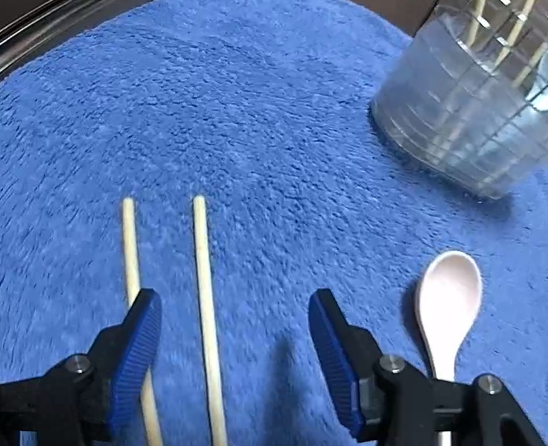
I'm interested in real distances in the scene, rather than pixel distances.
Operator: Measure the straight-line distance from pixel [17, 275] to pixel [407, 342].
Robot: 19.4cm
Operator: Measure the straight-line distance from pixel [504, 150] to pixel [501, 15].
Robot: 9.9cm
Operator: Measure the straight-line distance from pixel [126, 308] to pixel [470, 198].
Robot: 25.1cm
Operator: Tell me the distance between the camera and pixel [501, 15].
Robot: 13.0cm
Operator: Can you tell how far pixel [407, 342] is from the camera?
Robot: 17.0cm
